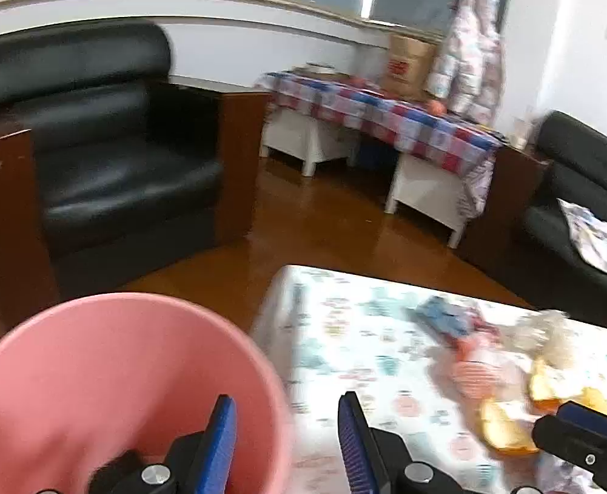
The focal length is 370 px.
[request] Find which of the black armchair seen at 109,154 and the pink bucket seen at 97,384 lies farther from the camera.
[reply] black armchair
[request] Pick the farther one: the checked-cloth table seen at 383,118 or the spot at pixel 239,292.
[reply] checked-cloth table seen at 383,118
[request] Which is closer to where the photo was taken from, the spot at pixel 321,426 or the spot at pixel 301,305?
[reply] spot at pixel 321,426
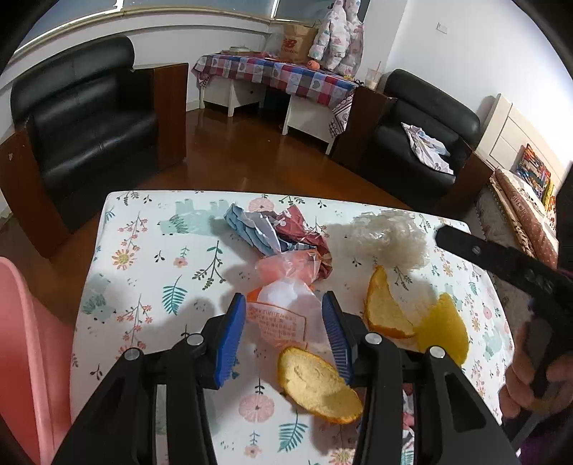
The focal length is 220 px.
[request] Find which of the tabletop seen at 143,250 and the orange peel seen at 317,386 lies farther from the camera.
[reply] tabletop
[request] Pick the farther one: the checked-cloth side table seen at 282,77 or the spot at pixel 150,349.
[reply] checked-cloth side table seen at 282,77
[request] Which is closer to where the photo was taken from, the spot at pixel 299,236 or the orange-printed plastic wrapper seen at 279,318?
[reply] orange-printed plastic wrapper seen at 279,318
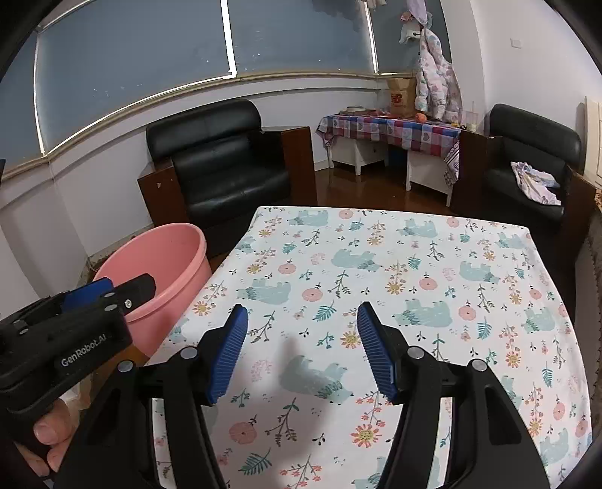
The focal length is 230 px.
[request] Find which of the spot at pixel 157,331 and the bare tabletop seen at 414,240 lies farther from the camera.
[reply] bare tabletop seen at 414,240
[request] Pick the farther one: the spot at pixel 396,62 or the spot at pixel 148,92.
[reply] spot at pixel 396,62
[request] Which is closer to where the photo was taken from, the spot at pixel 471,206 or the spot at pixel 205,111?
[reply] spot at pixel 471,206
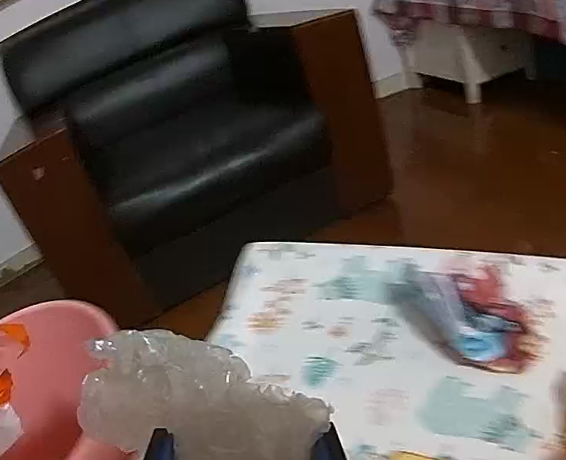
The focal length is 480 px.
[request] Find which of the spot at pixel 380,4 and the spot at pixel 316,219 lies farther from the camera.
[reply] spot at pixel 380,4
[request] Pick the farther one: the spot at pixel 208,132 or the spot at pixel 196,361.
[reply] spot at pixel 208,132
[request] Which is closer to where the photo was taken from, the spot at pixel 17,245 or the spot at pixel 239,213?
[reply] spot at pixel 239,213
